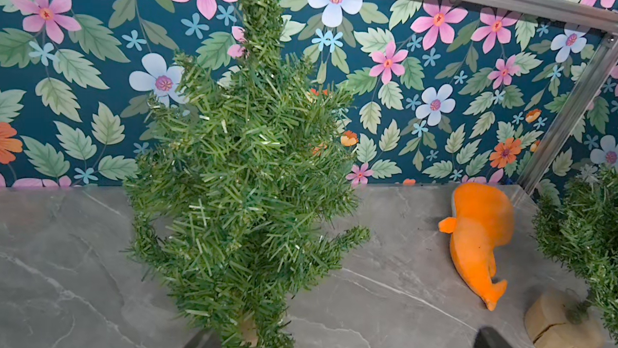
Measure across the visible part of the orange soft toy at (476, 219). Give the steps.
Real size ~ 18.3 cm
Edge pixels: (469, 286), (481, 184)
Size in the image = sqrt((481 - 469)**2 + (286 - 184)**2) = 103 px
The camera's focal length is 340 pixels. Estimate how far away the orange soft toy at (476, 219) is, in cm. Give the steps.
Depth = focal length * real size / size in the image = 340 * 18.3 / 103 = 60.4 cm
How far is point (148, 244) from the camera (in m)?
0.304
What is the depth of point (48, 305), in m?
0.421
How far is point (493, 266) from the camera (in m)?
0.628
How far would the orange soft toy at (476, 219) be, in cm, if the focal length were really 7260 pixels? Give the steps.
Depth = focal length * real size / size in the image = 7260 * 18.3 / 103 = 1289.9 cm
